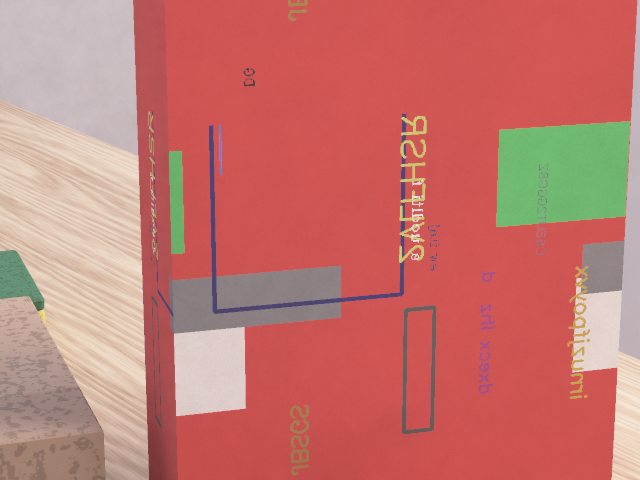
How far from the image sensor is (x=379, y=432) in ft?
1.97

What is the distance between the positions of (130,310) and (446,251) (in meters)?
0.31

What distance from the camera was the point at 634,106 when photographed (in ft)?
6.90

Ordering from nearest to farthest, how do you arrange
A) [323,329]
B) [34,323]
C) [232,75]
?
1. [232,75]
2. [323,329]
3. [34,323]

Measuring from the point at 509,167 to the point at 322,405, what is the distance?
110mm

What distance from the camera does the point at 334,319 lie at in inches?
23.00

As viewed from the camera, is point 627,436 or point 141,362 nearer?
point 627,436

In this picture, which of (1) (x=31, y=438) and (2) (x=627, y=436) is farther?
(2) (x=627, y=436)

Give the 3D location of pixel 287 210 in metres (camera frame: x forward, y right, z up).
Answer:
(0.568, -0.011, 0.010)

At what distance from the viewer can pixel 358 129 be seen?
567mm

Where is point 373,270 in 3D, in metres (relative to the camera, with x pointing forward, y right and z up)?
(0.583, 0.019, -0.011)

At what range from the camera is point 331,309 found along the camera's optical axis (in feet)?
1.91

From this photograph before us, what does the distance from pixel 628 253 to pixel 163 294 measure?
164.0 cm

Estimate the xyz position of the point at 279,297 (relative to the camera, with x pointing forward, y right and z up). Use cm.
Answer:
(57.6, -1.4, -2.0)

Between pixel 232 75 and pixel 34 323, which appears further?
pixel 34 323

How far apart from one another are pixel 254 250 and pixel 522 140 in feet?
0.35

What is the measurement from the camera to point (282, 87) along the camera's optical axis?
0.56 metres

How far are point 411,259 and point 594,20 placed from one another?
10.8 centimetres

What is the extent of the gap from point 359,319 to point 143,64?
0.395 ft

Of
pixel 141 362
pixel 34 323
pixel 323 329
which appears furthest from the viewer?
pixel 141 362

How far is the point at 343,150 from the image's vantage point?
56.7 cm

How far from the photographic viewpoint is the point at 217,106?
0.55m

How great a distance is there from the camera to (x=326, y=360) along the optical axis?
0.59 meters
